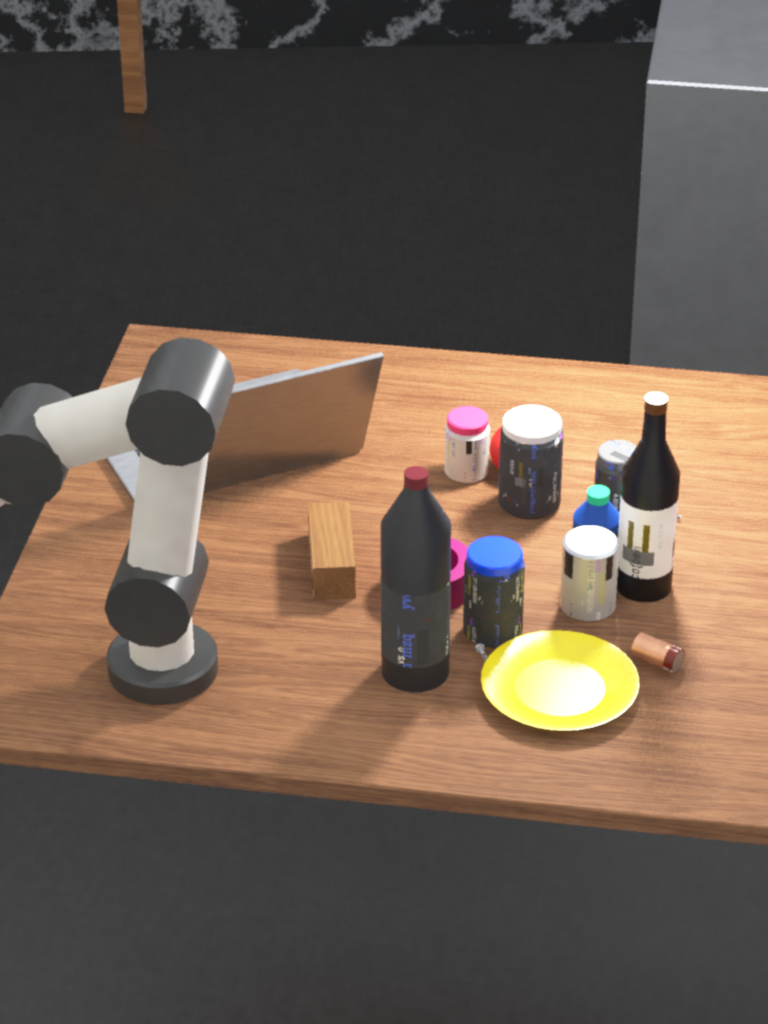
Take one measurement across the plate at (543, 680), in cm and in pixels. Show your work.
True size: about 20.0 cm
Edge pixels: (481, 680), (638, 680)
Size in pixels = 638 - 481 = 157 px
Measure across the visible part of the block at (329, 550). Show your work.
True size: about 5.8 cm
Edge pixels: (310, 552), (353, 549)
Size in pixels = sqrt((353 - 310)^2 + (552 - 549)^2) = 43 px
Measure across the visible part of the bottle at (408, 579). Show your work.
True size: about 8.6 cm
Edge pixels: (381, 579), (450, 579)
Size in pixels = 450 - 381 = 69 px
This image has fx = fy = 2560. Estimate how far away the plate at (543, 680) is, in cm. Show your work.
Depth = focal length * true size / size in pixels = 2560 * 20.0 / 157 = 326.1 cm
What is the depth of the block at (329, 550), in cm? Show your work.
Depth = focal length * true size / size in pixels = 2560 * 5.8 / 43 = 345.3 cm
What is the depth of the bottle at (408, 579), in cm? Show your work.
Depth = focal length * true size / size in pixels = 2560 * 8.6 / 69 = 319.1 cm
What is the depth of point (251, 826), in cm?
430.0
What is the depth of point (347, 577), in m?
3.424
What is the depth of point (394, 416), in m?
3.810
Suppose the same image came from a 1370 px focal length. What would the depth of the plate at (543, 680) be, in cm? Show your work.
Depth = focal length * true size / size in pixels = 1370 * 20.0 / 157 = 174.5 cm
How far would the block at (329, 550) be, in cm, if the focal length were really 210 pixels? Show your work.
Depth = focal length * true size / size in pixels = 210 * 5.8 / 43 = 28.3 cm
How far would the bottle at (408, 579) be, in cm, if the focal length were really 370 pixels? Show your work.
Depth = focal length * true size / size in pixels = 370 * 8.6 / 69 = 46.1 cm
